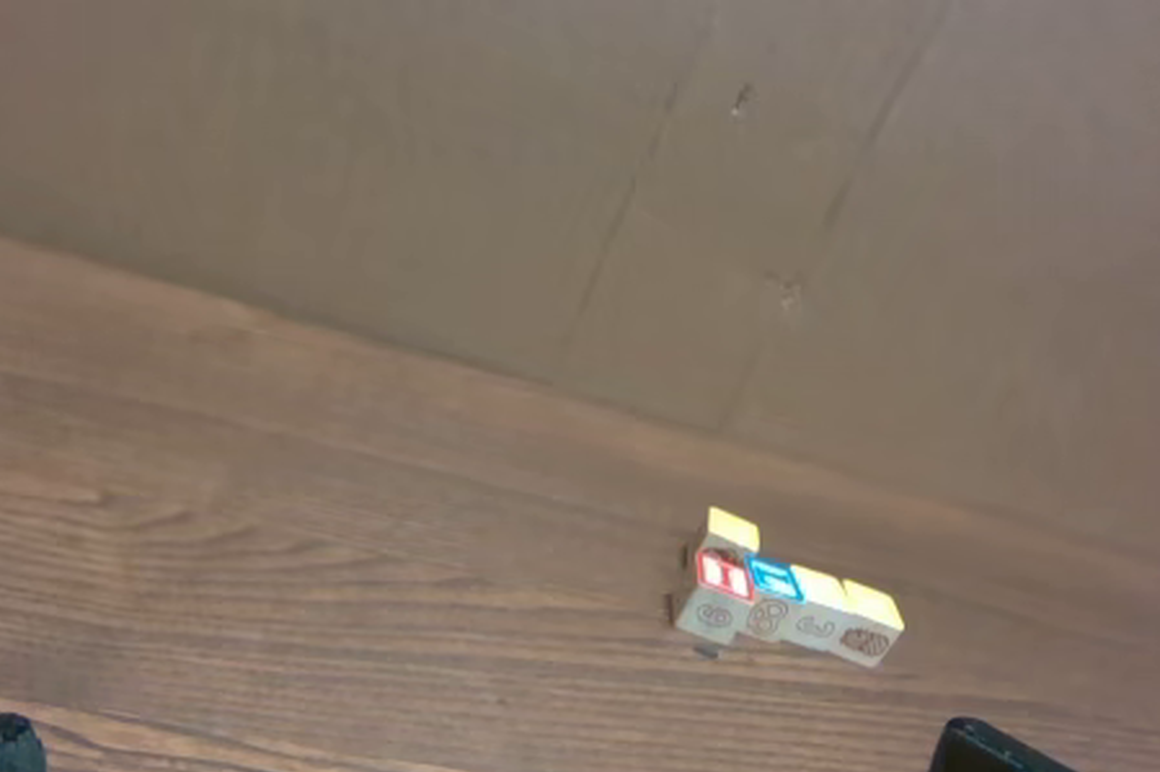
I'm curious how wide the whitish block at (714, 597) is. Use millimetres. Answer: 34mm
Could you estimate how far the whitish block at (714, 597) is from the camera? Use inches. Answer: 16.5in
